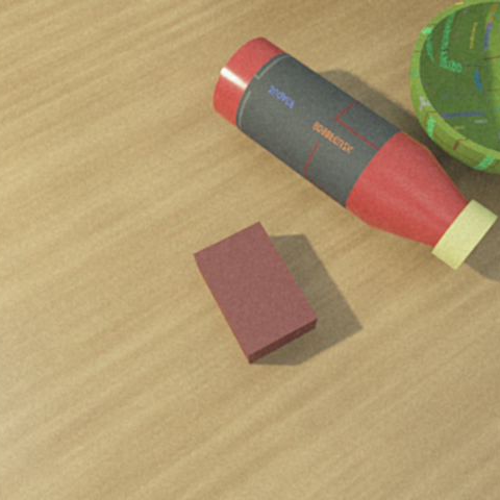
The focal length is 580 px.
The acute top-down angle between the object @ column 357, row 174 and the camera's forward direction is 44 degrees.
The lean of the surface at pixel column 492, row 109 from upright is 90 degrees.
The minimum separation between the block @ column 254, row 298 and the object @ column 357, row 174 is 0.031 metres.
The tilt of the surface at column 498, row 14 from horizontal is 81 degrees.
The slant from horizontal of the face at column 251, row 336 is 0 degrees.
